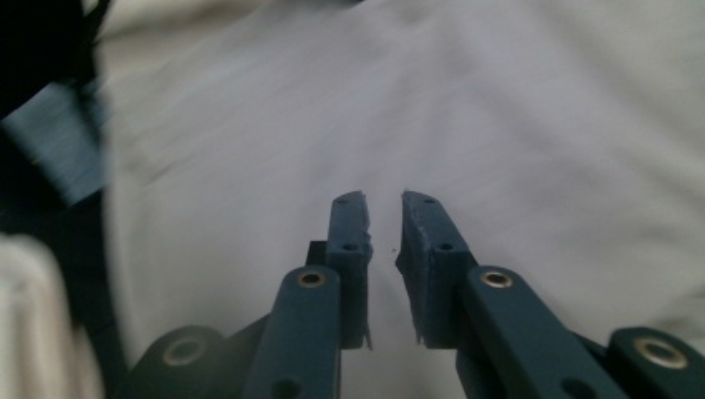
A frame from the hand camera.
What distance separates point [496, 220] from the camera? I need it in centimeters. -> 16.5
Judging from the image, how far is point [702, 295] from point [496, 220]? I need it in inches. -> 3.0
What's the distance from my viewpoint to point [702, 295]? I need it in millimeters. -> 135
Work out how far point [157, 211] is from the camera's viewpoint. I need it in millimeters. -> 196
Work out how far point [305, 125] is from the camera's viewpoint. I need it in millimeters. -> 215
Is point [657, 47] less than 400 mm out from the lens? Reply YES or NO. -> YES
